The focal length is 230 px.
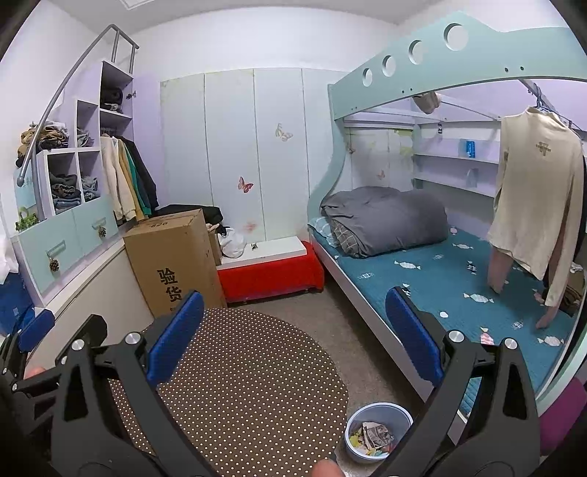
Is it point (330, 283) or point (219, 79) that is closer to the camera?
point (219, 79)

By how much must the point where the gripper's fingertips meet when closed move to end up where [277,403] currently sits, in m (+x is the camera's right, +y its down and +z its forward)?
(-0.034, 0.287, 0.189)

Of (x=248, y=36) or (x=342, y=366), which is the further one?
(x=248, y=36)

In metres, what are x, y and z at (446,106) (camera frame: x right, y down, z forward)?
(1.306, -1.030, 1.430)

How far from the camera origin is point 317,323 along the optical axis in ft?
4.759

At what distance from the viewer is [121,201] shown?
3.505ft

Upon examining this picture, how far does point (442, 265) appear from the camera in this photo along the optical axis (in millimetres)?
1169

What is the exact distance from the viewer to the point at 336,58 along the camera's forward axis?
1598mm

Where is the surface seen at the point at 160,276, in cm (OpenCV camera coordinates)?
(-76.0, 28.2, 109.4)

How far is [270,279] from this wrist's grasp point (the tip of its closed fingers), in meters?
1.565

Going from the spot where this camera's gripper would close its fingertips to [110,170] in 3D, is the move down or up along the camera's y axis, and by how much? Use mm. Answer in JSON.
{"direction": "up", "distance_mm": 365}

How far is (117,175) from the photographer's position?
1.033 m

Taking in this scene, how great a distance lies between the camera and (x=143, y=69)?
1.241 m

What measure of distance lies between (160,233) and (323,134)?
4.726 ft

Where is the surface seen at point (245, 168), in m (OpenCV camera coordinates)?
(-0.393, -0.460, 1.732)

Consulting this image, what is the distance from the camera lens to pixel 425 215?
140.8 cm

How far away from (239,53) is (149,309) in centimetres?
203.4

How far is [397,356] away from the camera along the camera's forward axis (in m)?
0.753

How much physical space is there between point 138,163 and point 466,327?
2123 millimetres

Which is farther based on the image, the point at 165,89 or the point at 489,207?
the point at 165,89

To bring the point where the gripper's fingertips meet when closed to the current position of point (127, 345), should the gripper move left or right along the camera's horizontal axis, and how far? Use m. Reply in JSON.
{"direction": "left", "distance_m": 0.063}

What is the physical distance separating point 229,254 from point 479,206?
2031 millimetres

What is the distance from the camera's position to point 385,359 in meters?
1.057

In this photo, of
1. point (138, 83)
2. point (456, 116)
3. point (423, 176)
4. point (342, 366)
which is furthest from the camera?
point (423, 176)

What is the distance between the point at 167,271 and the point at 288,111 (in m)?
1.460

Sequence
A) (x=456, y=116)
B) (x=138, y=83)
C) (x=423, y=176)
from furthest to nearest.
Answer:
(x=423, y=176)
(x=456, y=116)
(x=138, y=83)
